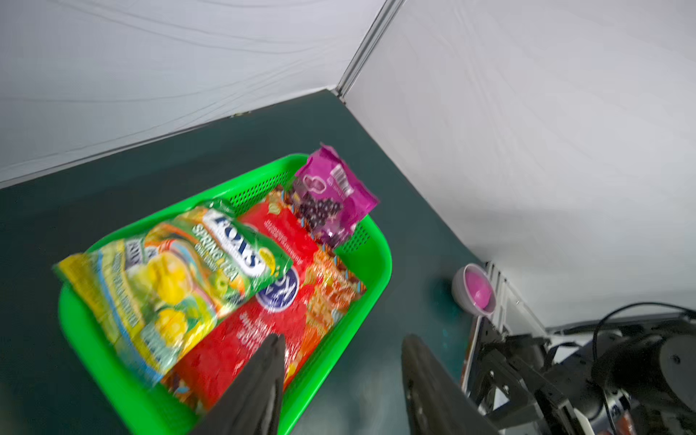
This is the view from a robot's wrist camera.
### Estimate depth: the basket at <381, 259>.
43.5 cm

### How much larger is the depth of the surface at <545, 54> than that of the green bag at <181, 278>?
29.1 cm

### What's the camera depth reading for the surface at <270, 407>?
8.4 cm

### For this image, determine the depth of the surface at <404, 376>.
8.8 cm

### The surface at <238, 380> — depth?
7.2 cm

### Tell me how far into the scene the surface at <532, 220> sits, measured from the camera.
66.8 cm

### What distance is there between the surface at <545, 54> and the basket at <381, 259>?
54.9 cm

